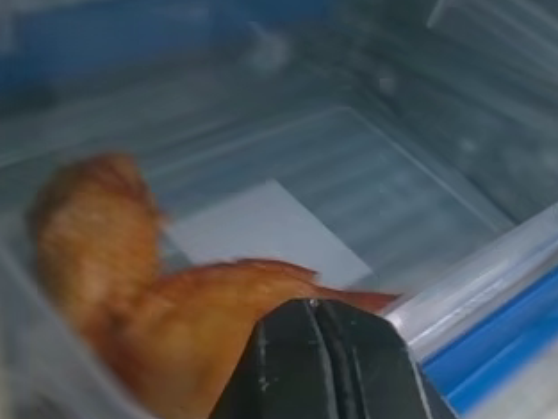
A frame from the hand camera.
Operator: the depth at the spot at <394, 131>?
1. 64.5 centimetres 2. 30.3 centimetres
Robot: 2.
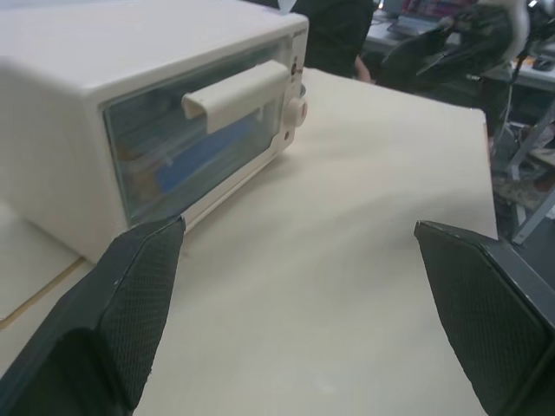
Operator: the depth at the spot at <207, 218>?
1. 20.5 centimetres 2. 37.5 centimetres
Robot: 2.
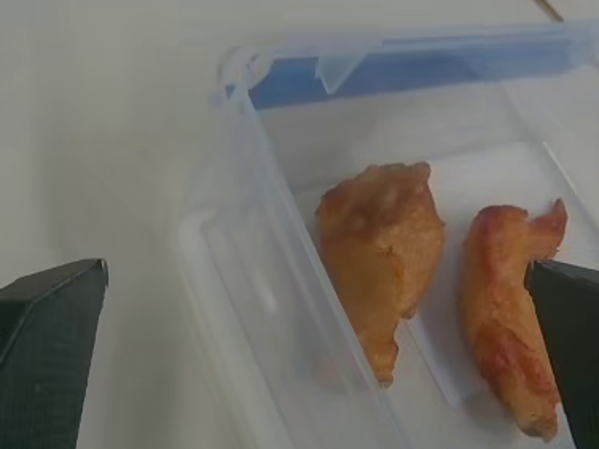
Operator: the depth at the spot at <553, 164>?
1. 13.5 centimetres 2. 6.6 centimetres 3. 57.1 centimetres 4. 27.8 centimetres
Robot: 4.
